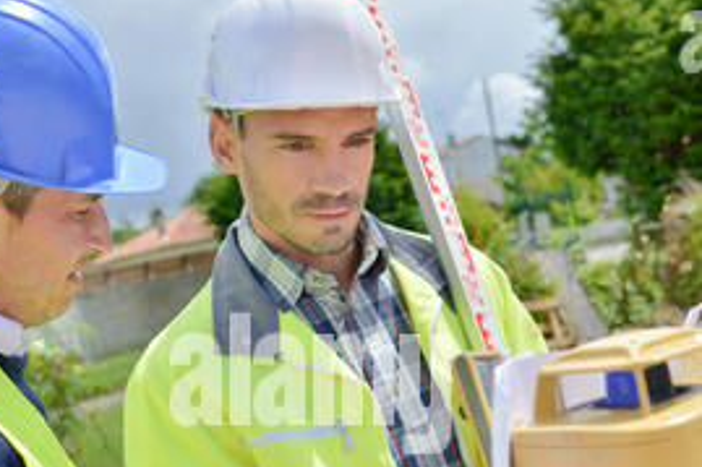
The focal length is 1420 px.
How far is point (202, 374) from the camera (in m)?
1.468
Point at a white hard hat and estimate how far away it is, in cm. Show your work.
Location: (296, 50)
Edge pixels: (210, 50), (382, 50)
Size in the image = 382 - 210 = 172 px
Actual size: about 17.5 cm
Depth = focal length * actual size / size in the image = 1420 * 17.5 / 172 = 144.5 cm
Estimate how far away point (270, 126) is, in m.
1.483
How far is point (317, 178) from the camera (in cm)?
149.2
